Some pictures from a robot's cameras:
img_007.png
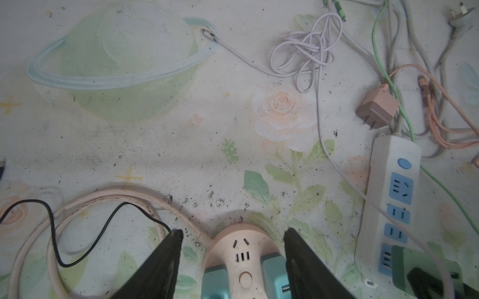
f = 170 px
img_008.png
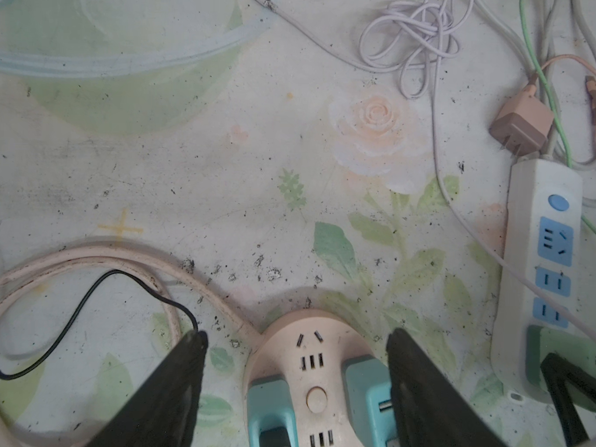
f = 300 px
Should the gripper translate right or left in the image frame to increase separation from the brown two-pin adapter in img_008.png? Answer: Left
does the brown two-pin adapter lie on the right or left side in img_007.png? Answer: Right
